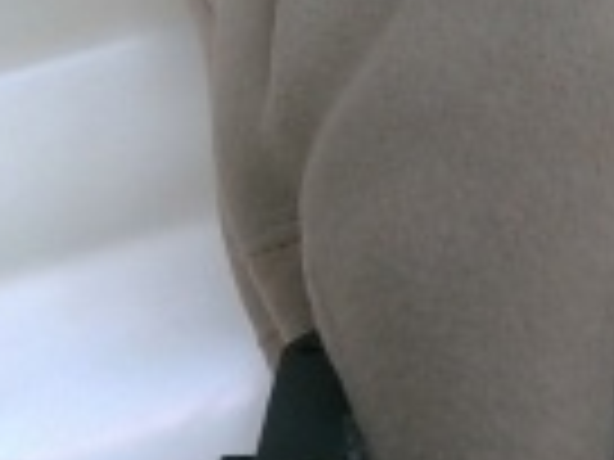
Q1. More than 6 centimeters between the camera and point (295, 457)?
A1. yes

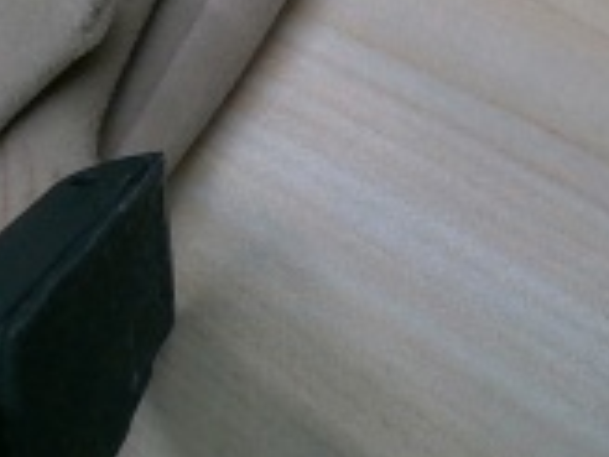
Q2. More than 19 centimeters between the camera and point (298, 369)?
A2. no

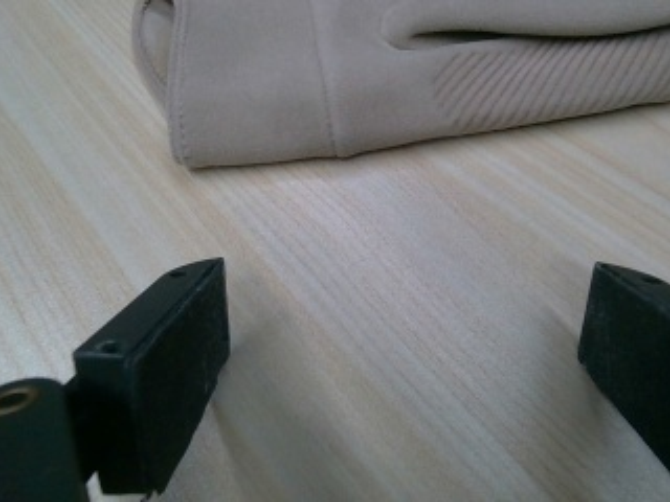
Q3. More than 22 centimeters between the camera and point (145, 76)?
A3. no

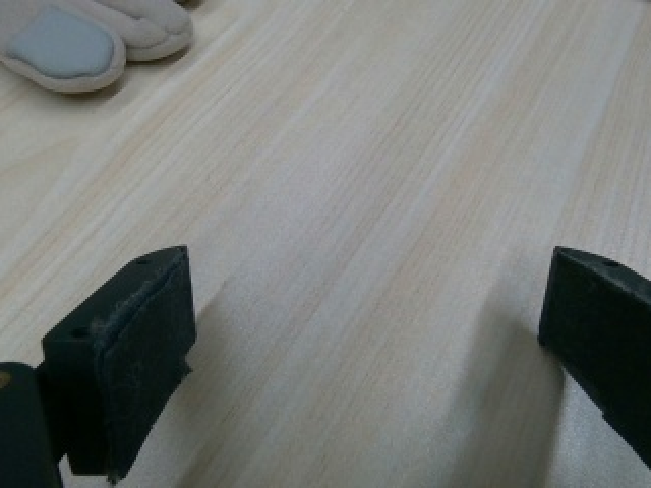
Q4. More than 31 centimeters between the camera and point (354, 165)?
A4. no

